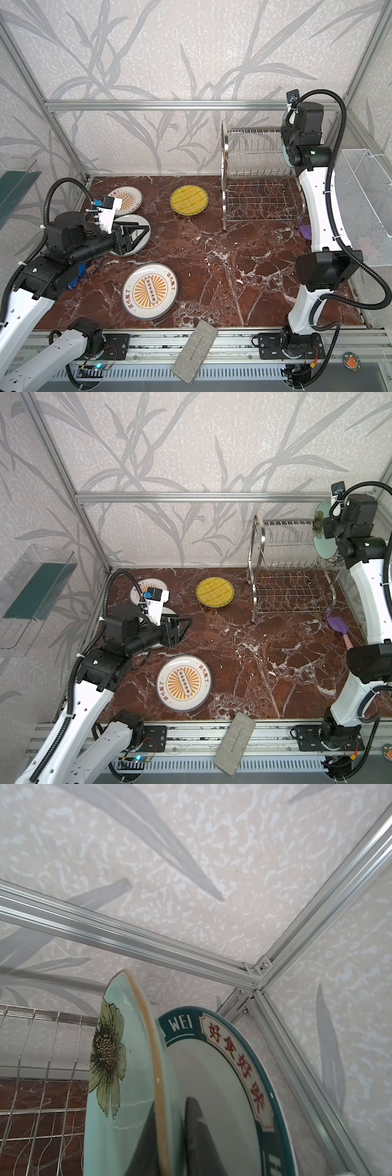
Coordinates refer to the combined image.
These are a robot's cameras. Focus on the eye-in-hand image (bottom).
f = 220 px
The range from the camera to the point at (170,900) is 30.6 centimeters.
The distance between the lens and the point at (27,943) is 29.1 centimeters.
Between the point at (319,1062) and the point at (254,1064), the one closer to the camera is the point at (254,1064).
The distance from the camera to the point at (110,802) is 22.0 centimeters.
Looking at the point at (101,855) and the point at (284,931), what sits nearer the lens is the point at (101,855).
